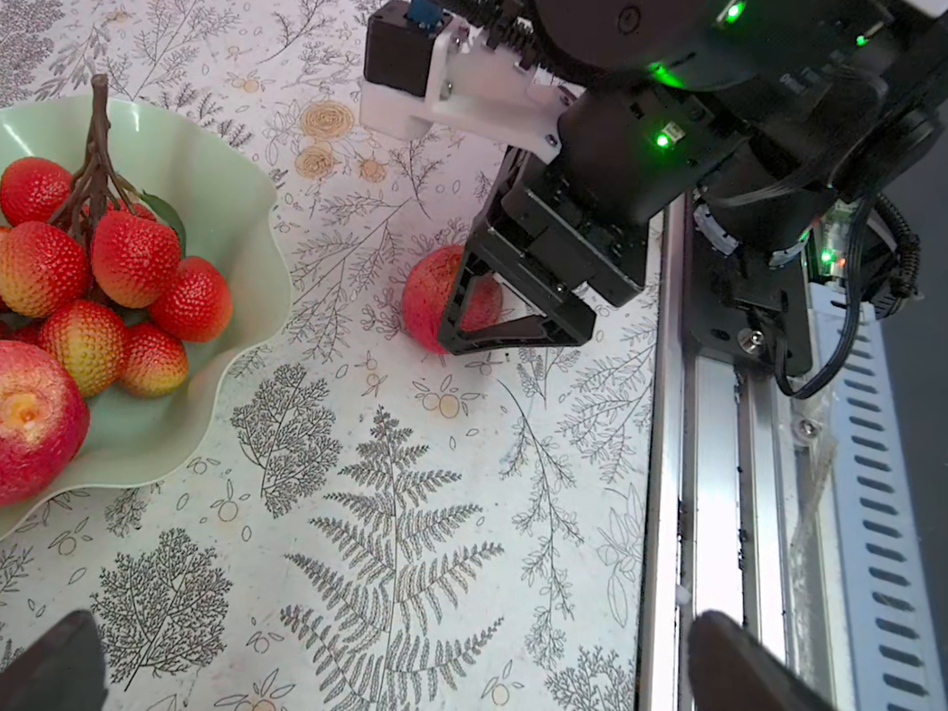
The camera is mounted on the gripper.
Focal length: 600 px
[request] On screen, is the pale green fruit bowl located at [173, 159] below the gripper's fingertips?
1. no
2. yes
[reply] 1
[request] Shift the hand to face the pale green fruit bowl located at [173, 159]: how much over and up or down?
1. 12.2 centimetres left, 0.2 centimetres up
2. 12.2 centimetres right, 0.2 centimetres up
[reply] 1
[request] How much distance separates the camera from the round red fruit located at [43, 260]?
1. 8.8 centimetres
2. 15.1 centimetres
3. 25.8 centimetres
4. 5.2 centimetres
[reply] 3
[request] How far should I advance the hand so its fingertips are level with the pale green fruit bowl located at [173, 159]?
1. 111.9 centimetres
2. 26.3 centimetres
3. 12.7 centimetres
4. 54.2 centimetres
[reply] 2
